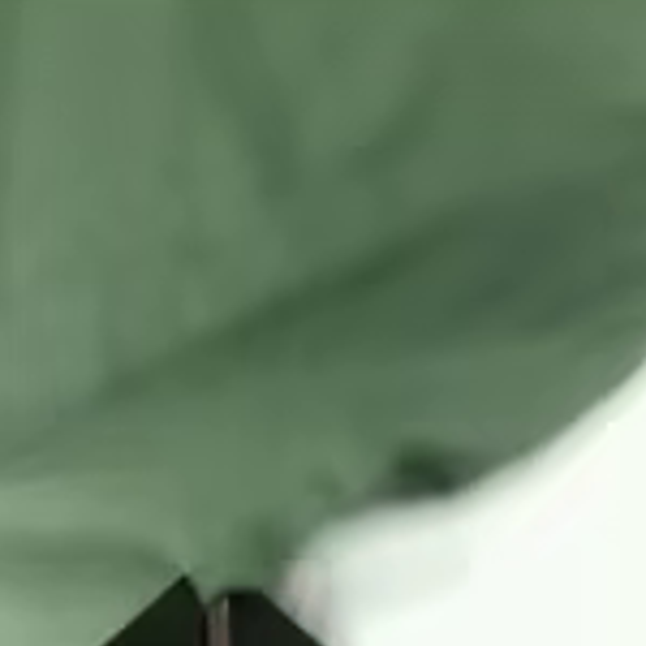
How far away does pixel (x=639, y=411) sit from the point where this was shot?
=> roughly 19.4 cm
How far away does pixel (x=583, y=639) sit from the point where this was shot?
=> roughly 20.9 cm
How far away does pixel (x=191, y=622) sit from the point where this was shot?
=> roughly 16.0 cm
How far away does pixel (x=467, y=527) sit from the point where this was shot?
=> roughly 21.3 cm
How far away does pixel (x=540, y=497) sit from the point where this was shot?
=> roughly 20.5 cm
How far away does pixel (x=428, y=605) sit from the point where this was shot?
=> roughly 22.1 cm
